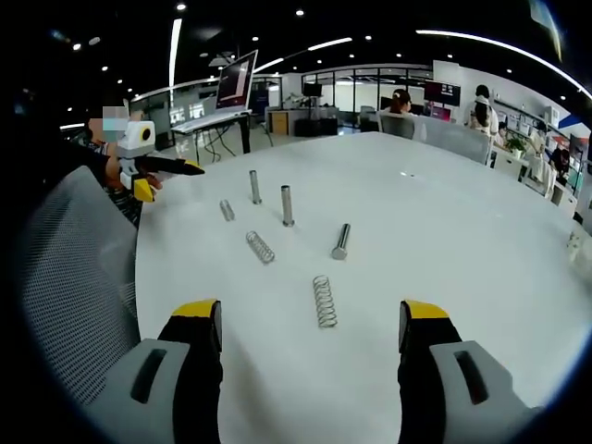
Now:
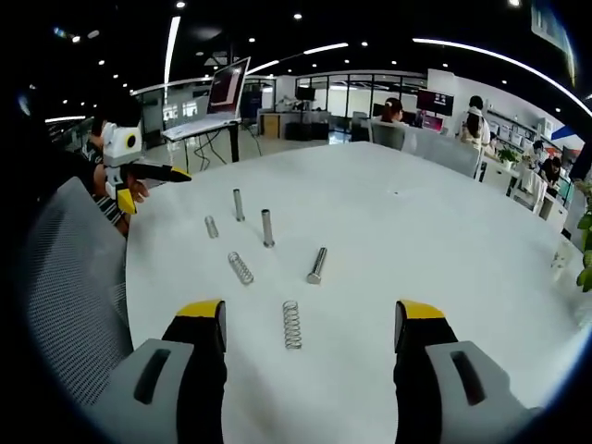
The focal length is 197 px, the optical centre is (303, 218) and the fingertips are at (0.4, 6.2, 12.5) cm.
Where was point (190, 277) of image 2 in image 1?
[205, 259]
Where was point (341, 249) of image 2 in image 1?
[364, 226]
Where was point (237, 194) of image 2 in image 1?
[253, 176]
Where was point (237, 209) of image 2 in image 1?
[253, 192]
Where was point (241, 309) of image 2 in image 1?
[261, 289]
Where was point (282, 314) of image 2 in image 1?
[312, 290]
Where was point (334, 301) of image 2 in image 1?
[363, 276]
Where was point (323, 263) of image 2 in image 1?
[347, 238]
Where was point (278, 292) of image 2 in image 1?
[302, 270]
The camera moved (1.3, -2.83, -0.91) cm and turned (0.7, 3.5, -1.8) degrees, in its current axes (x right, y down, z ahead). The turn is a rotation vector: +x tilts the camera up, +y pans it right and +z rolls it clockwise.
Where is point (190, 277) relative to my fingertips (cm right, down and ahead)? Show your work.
In image 1: (205, 259)
Lens distortion: too large to triangulate
Depth by eye ≈ 22.7 cm
Right of the camera ≈ -15.4 cm
Down from the camera ≈ 8.0 cm
Offset = (right, down, depth) - fingertips = (-15.4, 8.0, 22.7) - (0.4, 6.2, 12.5) = (-15.8, 1.8, 10.2) cm
Between the fingers? no
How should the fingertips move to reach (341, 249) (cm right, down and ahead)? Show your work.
In image 1: (364, 226)
Lens distortion: small
Without the rotation = (364, 226) rotated by (-0.7, -3.5, 1.8) degrees = (351, 230)
Disparity in y = 230 - 249 = -19 px
Pixels from centre = 230 - 218 = 12 px
Depth = (focal length * move down - pixels from centre * move ahead) / disparity = (197 * (-2.83) - 12 * (-0.91)) / (-19) = (-557.51 - (-10.92)) / (-19) = -546.59 / (-19) = 28.8 cm
Right of the camera ≈ 5.8 cm
Down from the camera ≈ 4.6 cm
Offset = (right, down, depth) - fingertips = (5.8, 4.6, 28.8) - (0.4, 6.2, 12.5) = (5.4, -1.6, 16.3) cm
Between the fingers? no
